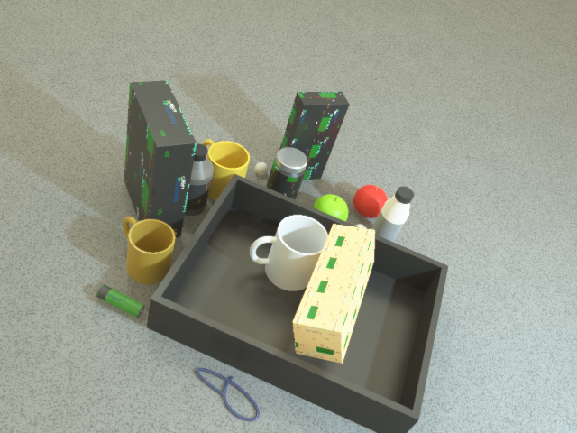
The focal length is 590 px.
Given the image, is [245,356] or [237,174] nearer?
[245,356]

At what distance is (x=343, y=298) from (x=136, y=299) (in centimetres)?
31.8

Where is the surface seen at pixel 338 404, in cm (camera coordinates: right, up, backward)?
(7.1, -26.5, -82.9)

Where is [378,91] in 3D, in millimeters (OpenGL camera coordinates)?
(223, 311, -1464)

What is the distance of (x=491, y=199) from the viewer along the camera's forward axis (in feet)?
4.192

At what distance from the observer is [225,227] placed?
1.034 m

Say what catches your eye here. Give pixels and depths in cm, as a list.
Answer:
- mug [227,159]: 109.6 cm
- bottle [393,214]: 101.7 cm
- box [158,154]: 83.5 cm

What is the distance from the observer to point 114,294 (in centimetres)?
86.8

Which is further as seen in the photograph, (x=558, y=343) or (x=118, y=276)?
(x=558, y=343)

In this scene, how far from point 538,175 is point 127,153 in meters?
0.945

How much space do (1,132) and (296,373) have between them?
69.2 centimetres

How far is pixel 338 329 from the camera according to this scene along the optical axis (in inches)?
30.55

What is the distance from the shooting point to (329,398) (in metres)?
0.826

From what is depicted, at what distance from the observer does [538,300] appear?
3.619ft

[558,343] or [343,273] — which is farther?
[558,343]

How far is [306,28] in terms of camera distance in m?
1.592

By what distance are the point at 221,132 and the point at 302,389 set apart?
0.585 m

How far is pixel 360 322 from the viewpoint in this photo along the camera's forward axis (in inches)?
37.99
